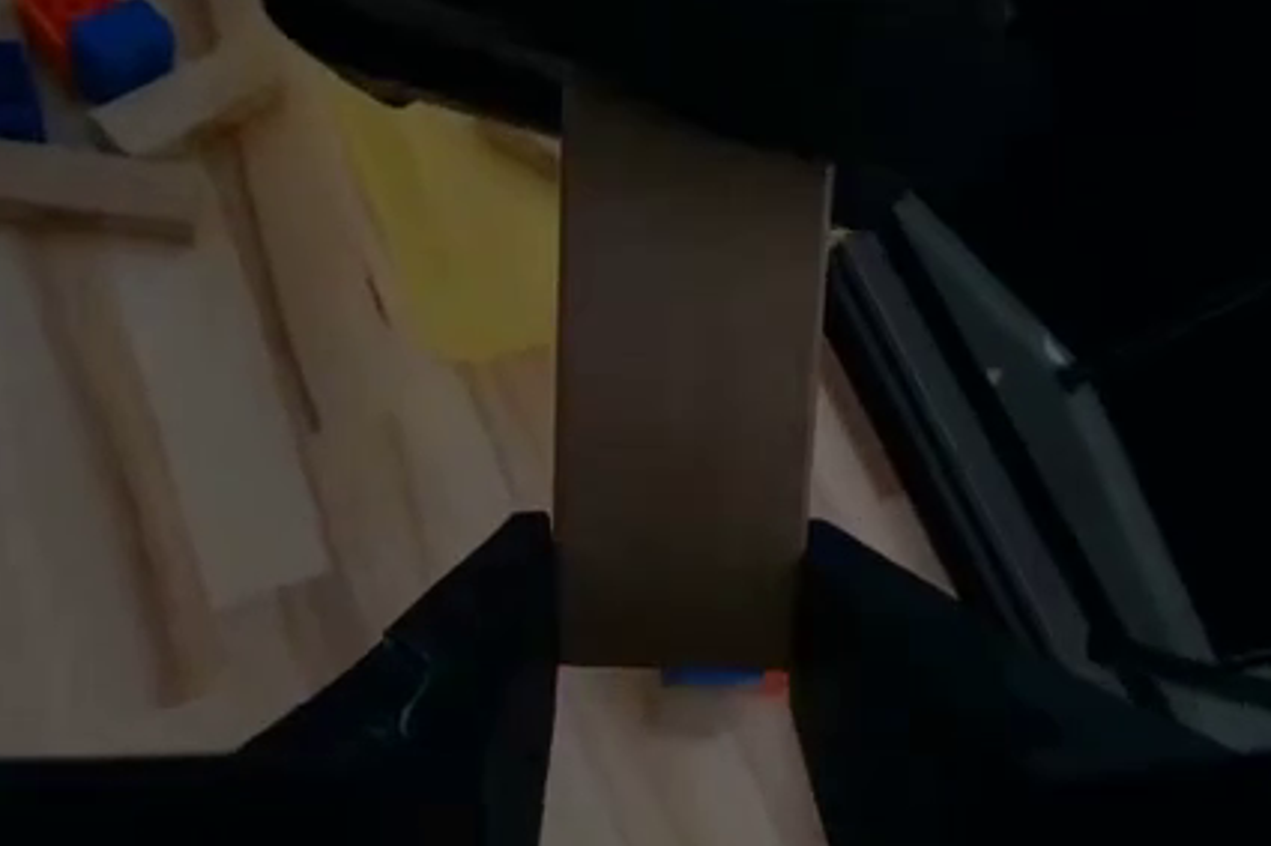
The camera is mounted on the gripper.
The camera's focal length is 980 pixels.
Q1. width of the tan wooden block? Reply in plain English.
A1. The tan wooden block is roughly 25 millimetres across.

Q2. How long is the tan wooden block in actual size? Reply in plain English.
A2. At full length, the tan wooden block measures close to 52 millimetres.

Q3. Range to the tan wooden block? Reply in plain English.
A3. The distance from the camera to the tan wooden block is 95 millimetres.

